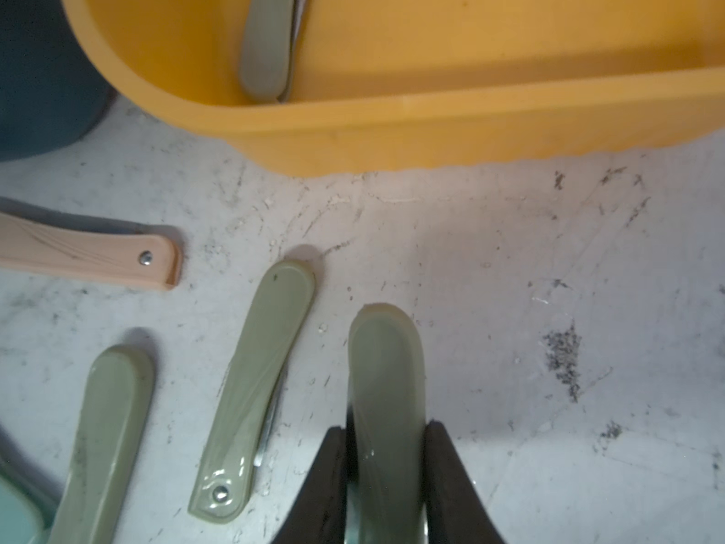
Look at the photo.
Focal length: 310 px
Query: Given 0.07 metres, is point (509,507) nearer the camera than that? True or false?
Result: false
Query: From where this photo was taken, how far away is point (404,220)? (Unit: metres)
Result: 0.139 metres
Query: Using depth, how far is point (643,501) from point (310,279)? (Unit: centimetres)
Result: 16.1 centimetres
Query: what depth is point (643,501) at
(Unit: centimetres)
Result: 11.9 centimetres
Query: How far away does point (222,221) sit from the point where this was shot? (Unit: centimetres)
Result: 14.7 centimetres
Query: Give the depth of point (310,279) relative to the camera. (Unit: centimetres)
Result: 13.6 centimetres
